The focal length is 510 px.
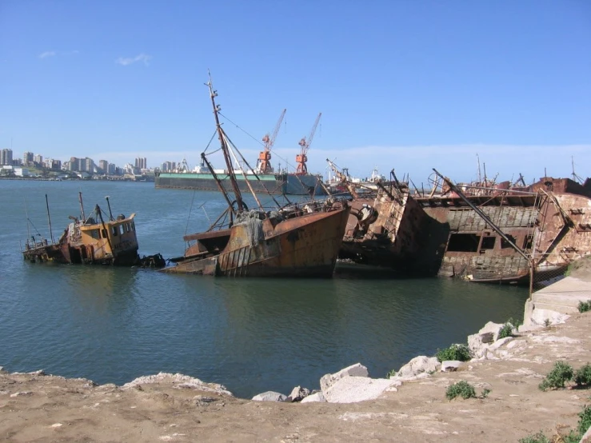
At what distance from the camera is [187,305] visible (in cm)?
2045

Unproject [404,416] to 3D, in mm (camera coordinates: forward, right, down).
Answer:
(7383, 1585, 2838)

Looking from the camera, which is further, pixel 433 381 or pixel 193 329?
pixel 193 329

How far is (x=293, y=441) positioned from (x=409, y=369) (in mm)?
5125

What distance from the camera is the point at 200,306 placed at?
805 inches

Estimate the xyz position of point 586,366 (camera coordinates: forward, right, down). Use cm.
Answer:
(807, 464, 231)

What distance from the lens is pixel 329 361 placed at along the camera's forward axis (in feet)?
46.2

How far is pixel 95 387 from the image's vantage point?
9648 mm

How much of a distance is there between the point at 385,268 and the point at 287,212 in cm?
720

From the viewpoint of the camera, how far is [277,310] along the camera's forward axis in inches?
783

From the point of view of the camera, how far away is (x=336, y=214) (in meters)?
24.3

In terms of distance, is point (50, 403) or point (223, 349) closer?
point (50, 403)

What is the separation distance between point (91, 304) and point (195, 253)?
7.46 m

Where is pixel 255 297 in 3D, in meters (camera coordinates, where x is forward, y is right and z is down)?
(21.95, -1.73, 3.27)

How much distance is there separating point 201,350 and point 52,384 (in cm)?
576

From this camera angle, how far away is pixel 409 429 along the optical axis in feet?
22.2

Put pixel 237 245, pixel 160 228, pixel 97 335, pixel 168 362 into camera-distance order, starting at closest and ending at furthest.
1. pixel 168 362
2. pixel 97 335
3. pixel 237 245
4. pixel 160 228

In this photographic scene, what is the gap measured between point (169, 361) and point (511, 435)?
32.4 ft

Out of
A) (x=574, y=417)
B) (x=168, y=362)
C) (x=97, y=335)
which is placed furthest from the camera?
(x=97, y=335)

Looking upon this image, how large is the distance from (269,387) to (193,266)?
48.3ft

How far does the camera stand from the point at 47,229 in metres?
43.6

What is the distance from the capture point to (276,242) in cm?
2447
